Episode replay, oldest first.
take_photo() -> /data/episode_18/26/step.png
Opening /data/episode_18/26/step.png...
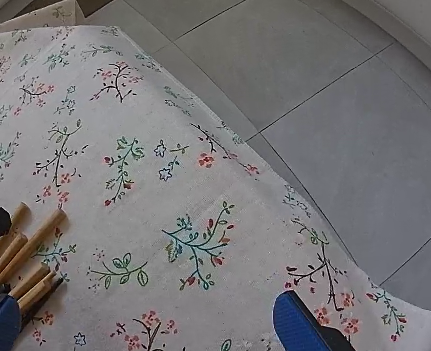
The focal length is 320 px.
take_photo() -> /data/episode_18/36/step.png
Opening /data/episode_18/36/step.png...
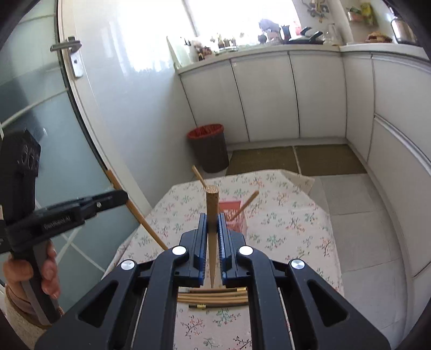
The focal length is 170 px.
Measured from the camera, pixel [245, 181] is 0.597m away.
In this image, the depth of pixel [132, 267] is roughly 0.065m.
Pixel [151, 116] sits 0.839m from the camera.
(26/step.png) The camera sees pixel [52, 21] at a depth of 0.441m.
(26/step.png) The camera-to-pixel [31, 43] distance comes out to 0.337m.
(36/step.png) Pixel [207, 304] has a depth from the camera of 0.292m.
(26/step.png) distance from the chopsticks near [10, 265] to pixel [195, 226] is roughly 0.155m
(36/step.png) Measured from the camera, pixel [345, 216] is 0.593m away.
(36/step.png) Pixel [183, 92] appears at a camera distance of 1.144m.
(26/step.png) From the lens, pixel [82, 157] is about 0.236m away.
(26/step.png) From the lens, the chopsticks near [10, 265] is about 0.206m away.
